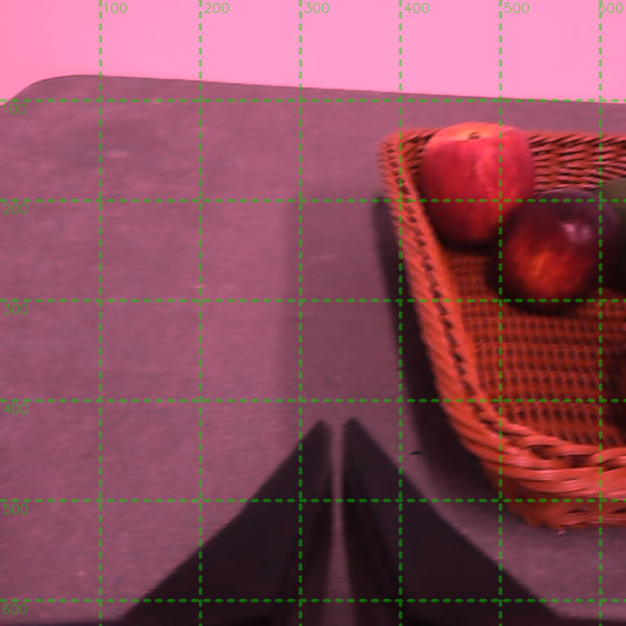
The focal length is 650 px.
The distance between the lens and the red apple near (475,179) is 36 cm.
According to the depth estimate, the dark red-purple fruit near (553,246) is 32 cm from the camera.
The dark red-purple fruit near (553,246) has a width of 7 cm.
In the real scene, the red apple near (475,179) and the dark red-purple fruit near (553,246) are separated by 7 cm, point to point.
